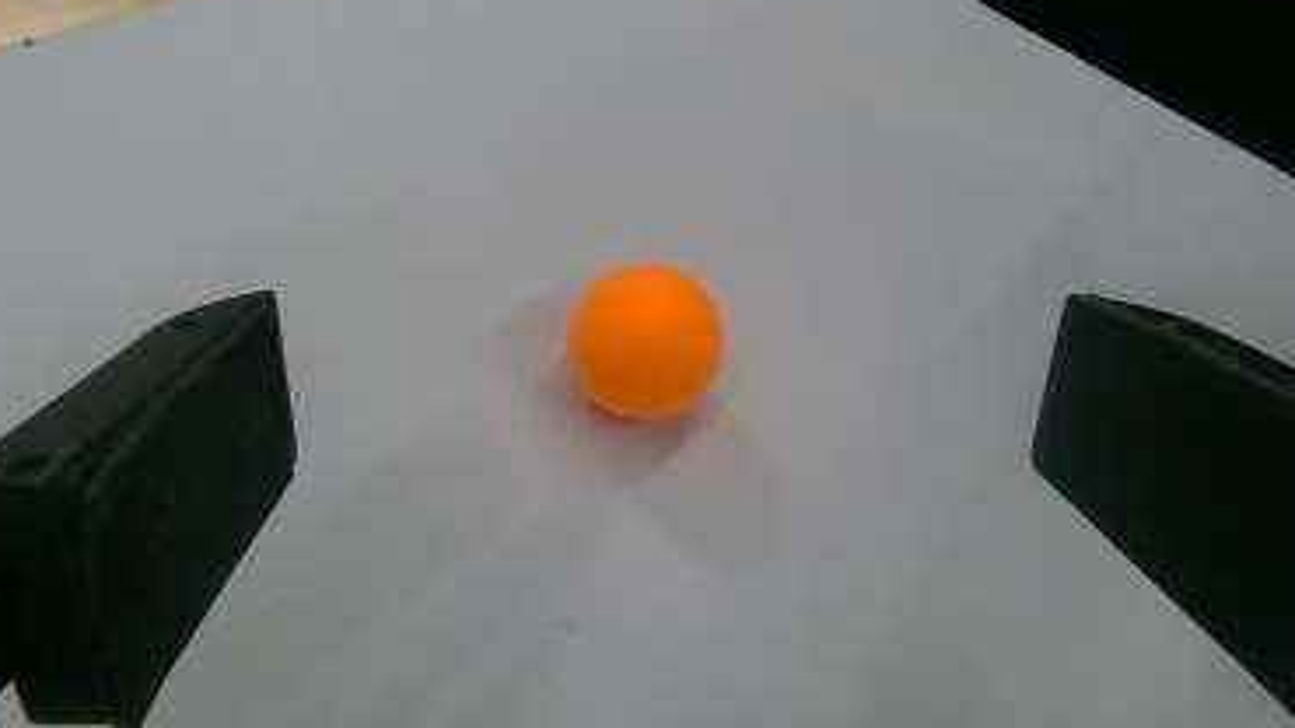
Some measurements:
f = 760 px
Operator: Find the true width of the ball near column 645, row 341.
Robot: Around 1.5in across.
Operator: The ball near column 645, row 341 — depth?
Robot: Roughly 7.2in.
